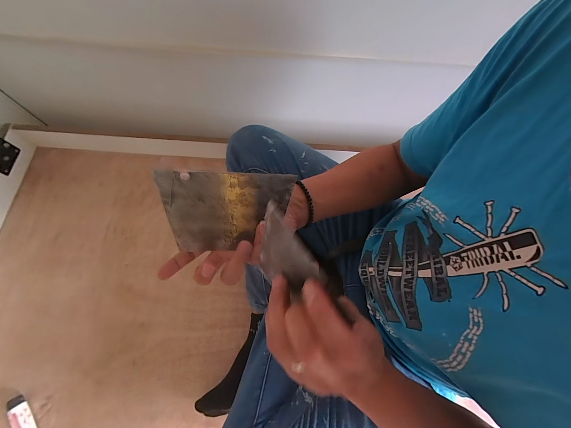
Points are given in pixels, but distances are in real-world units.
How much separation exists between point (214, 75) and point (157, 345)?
2.011 feet

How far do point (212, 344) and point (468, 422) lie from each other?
467 millimetres

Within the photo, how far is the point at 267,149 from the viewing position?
1.565ft

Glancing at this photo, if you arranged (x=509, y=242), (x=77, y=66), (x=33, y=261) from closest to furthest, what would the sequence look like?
(x=509, y=242) → (x=77, y=66) → (x=33, y=261)

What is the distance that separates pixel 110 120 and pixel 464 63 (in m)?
0.863

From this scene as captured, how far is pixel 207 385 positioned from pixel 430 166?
60.4 centimetres

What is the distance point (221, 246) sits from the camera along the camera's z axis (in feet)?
0.983

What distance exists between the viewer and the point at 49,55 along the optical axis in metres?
0.526

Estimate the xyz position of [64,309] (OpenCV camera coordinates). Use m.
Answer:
(-0.515, 0.223, 0.581)

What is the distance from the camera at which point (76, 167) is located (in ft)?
2.236

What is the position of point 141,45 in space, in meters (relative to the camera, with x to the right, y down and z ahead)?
(-0.283, -0.332, 0.492)

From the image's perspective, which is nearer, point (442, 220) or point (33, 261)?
point (442, 220)

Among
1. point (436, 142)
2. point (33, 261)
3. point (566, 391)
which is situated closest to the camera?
point (566, 391)

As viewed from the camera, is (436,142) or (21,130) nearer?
(436,142)

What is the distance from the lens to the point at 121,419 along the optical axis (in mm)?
519

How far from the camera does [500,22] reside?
438mm

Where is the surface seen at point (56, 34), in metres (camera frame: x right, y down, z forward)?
(-0.444, -0.349, 0.485)

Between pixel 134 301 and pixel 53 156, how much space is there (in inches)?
19.02

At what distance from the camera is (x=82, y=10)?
0.438m

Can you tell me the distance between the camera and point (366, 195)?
38.6 centimetres

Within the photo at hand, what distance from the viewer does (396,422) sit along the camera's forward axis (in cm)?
25.8

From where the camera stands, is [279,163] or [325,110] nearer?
[279,163]

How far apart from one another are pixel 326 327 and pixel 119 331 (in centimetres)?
60.8
